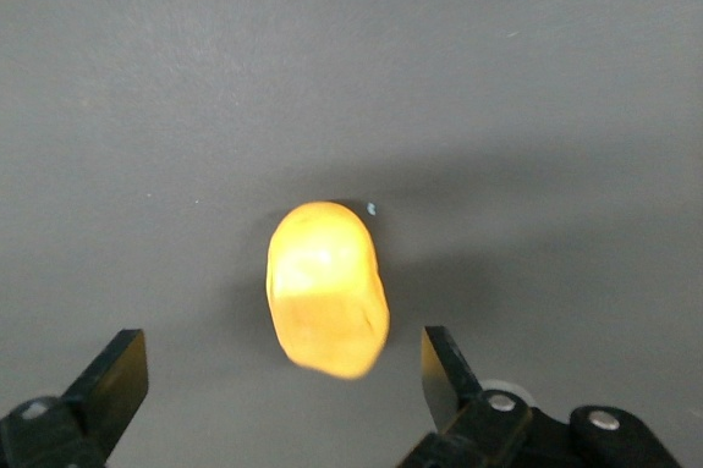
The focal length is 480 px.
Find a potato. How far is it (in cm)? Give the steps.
Position in the image: (327, 288)
Endpoints: (305, 204), (345, 379)
Span in the image = √((345 − 305)² + (379 − 204)²) = 180 px
Actual span ≈ 8.9 cm
Depth = focal length × actual span / span in the image = 480 × 8.9 / 180 = 23.7 cm
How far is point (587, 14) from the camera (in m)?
0.248
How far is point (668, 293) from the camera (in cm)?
26.9
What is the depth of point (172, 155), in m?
0.262
